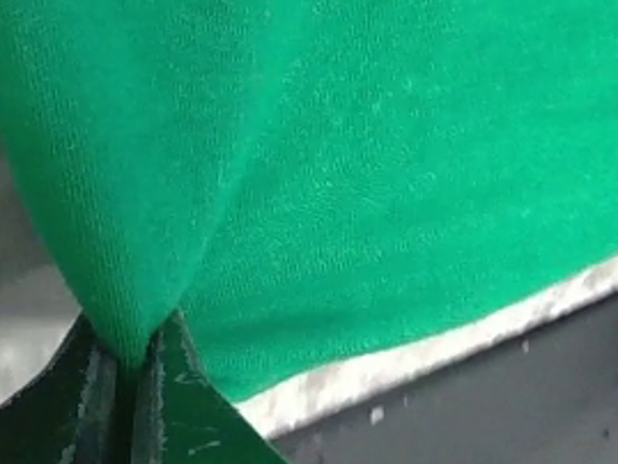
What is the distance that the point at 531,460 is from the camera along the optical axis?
40.0 centimetres

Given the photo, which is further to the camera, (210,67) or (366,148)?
(366,148)

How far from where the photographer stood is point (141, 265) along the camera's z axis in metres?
0.144

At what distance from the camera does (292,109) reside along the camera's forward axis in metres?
0.163

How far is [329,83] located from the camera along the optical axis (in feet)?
0.545

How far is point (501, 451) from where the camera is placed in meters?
0.369

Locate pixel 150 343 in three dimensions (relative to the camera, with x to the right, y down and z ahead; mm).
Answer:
(-21, 15, 120)

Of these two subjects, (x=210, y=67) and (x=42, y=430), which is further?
(x=210, y=67)

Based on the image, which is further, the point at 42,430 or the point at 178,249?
the point at 178,249

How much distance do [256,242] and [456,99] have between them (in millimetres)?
53

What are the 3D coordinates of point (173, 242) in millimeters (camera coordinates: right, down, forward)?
(-23, 2, 149)

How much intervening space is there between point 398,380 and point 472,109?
4.52 inches

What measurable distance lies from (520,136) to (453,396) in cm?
13.3

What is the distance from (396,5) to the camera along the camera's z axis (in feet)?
0.555

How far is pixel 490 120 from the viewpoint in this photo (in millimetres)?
198

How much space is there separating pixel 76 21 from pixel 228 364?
0.080 m

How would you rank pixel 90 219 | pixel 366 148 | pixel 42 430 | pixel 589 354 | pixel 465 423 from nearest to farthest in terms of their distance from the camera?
pixel 42 430 < pixel 90 219 < pixel 366 148 < pixel 465 423 < pixel 589 354

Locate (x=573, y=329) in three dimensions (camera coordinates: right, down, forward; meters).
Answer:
(0.098, 0.037, 0.358)

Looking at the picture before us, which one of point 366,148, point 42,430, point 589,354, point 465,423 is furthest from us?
point 589,354

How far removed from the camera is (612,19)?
0.204m

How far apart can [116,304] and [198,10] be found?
4.8 cm

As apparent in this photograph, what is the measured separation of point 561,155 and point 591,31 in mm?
29

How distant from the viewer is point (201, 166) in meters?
0.151
